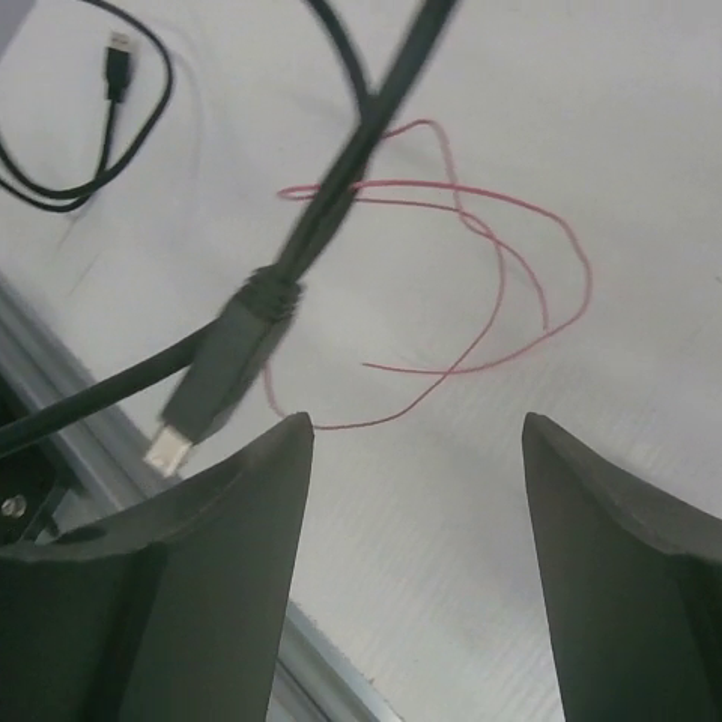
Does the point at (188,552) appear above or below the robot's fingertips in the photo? The point at (188,552) appears below the robot's fingertips in the photo.
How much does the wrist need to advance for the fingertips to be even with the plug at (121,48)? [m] 0.376 metres in the pointing direction.
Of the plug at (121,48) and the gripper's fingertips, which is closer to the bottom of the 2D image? The gripper's fingertips are closer to the bottom edge than the plug at (121,48).
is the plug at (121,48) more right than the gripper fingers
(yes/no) No
